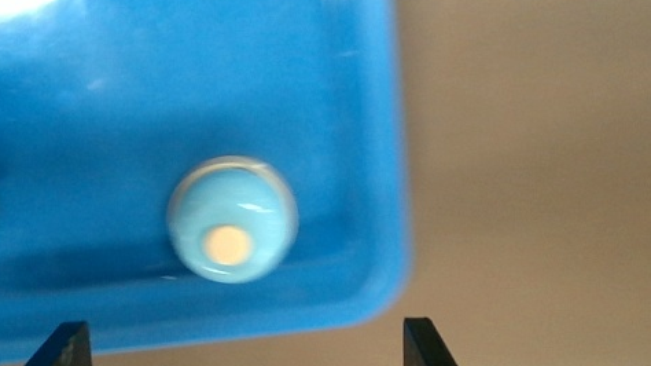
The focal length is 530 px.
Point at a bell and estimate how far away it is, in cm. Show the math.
Position in the image: (231, 218)
Opposite edges: (166, 219), (297, 219)
Size in pixels = 297 - 166 = 131 px
Real size ≈ 6.6 cm
Distance = focal length × real size / size in pixels = 530 × 6.6 / 131 = 26.7 cm
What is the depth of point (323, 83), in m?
0.27
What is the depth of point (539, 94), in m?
0.28
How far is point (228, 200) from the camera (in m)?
0.25
